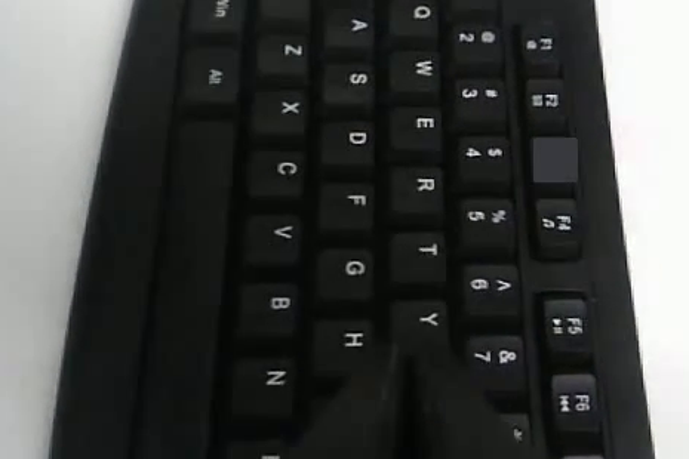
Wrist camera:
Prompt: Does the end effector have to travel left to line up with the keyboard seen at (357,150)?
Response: yes

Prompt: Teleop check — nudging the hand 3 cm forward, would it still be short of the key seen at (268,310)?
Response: yes

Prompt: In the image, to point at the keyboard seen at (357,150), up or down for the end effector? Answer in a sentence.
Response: Per the wrist feed, pointing the jaws at the keyboard seen at (357,150) needs a move up.

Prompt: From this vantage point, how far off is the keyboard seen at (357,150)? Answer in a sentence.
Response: The image puts the keyboard seen at (357,150) at a depth of 20.0 cm.

